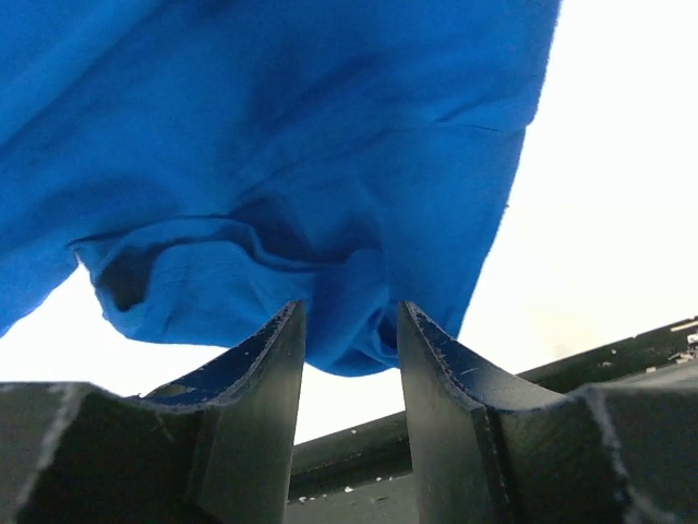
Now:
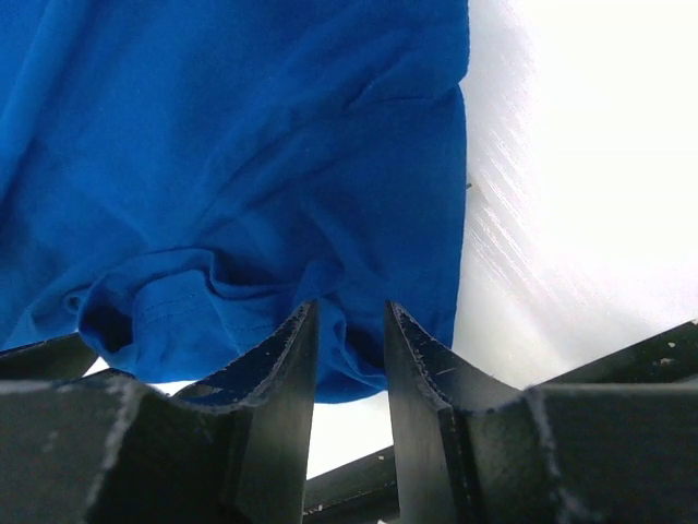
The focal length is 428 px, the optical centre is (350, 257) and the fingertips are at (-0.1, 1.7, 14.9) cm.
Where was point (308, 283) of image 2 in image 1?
[350, 268]
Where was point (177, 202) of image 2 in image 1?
[220, 177]
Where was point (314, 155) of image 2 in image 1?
[379, 159]
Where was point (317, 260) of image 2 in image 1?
[363, 249]
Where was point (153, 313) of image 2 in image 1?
[168, 276]
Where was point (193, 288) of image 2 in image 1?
[220, 258]
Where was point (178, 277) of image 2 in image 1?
[205, 245]
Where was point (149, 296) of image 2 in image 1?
[170, 259]
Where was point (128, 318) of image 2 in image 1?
[144, 276]
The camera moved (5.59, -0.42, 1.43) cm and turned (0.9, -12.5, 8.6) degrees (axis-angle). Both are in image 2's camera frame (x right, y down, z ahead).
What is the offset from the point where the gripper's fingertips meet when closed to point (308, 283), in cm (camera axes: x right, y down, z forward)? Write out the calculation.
Same point in image 1: (350, 268)
Lens distortion: small
With the camera's turn undone = (350, 268) rotated by (-0.9, 12.5, -8.6) degrees = (447, 268)
Shift in x = 447 - 308 = 139 px
Pixels from centre = 447 - 350 = 97 px
Depth = (focal length · move right - pixels from centre · move ahead) / shift = (428 · 5.59 - 97 · 1.43) / 139 = (2392.52 - 138.71) / 139 = 2253.81 / 139 = 16.2 cm
Right of the camera = (x - centre x) · depth / focal length = (308 - 350) · 16.2 / 428 = -1.6 cm
Down from the camera = (y - centre y) · depth / focal length = (283 - 257) · 16.2 / 428 = 1.0 cm
Offset = (right, down, depth) - fingertips = (-1.6, 1.0, 16.2) - (-0.1, 1.7, 14.9) = (-1.5, -0.7, 1.3) cm
Would closing now pinch that exact spot? maybe
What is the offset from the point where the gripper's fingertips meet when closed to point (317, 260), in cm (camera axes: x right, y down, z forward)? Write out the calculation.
Same point in image 1: (363, 249)
Lens distortion: small
With the camera's turn undone = (363, 249) rotated by (-0.9, 12.5, -8.6) degrees = (457, 247)
Shift in x = 457 - 317 = 140 px
Pixels from centre = 457 - 350 = 107 px
Depth = (focal length · move right - pixels from centre · move ahead) / shift = (428 · 5.59 - 107 · 1.43) / 140 = (2392.52 - 153.01) / 140 = 2239.51 / 140 = 16.0 cm
Right of the camera = (x - centre x) · depth / focal length = (317 - 350) · 16.0 / 428 = -1.2 cm
Down from the camera = (y - centre y) · depth / focal length = (260 - 257) · 16.0 / 428 = 0.1 cm
Offset = (right, down, depth) - fingertips = (-1.2, 0.1, 16.0) - (-0.1, 1.7, 14.9) = (-1.1, -1.6, 1.1) cm
Would closing now pinch that exact spot? no
